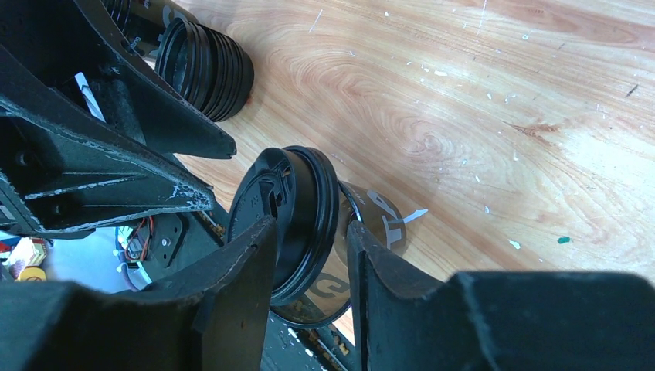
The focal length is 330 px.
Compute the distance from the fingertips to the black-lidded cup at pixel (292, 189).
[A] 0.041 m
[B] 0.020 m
B
